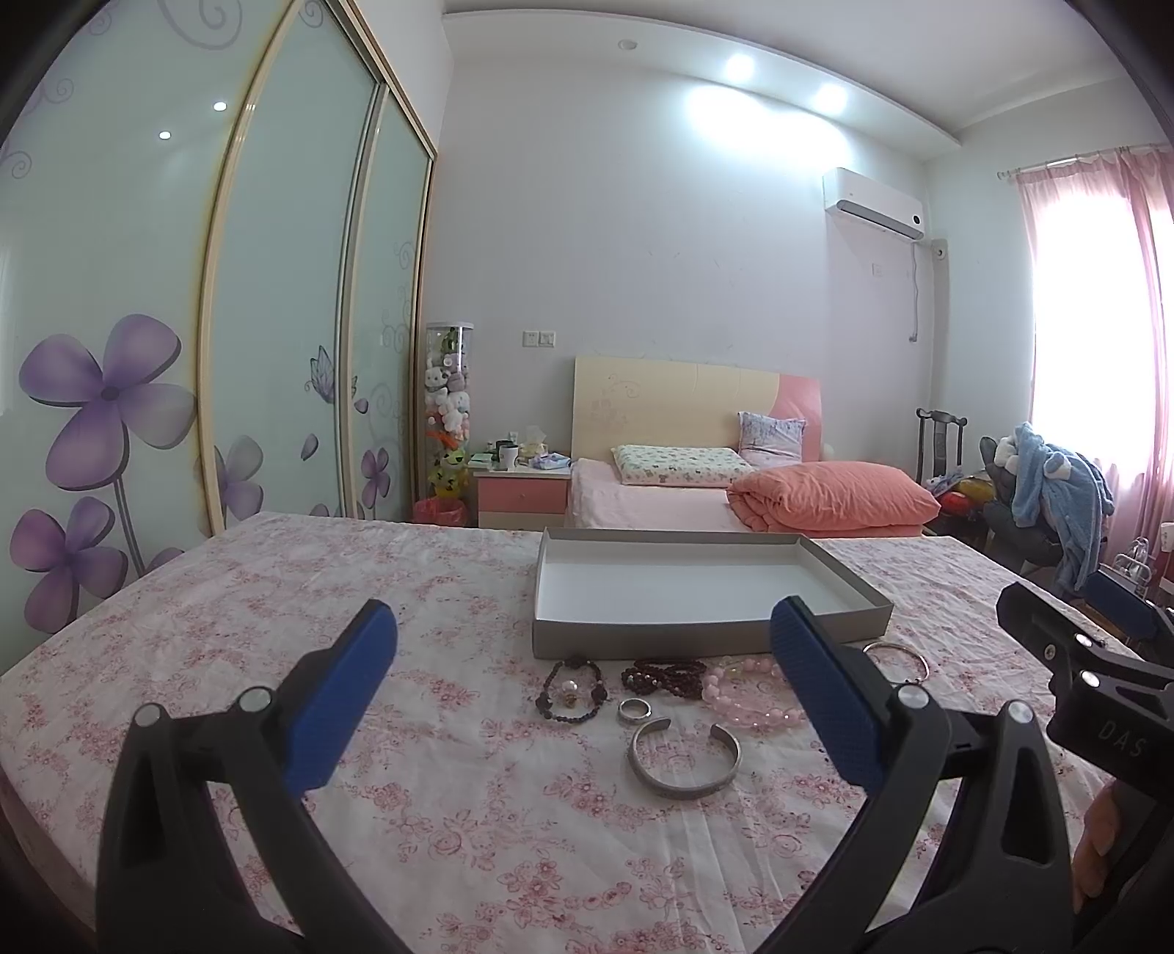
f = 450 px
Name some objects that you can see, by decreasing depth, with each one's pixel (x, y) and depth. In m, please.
1. pink nightstand: [523, 497], 2.169 m
2. white air conditioner: [845, 191], 2.070 m
3. green patterned pillow: [640, 465], 2.051 m
4. gray rectangular tray: [600, 594], 0.428 m
5. dark beaded bracelet: [682, 678], 0.300 m
6. pink bead bracelet: [750, 693], 0.285 m
7. silver ring: [631, 710], 0.270 m

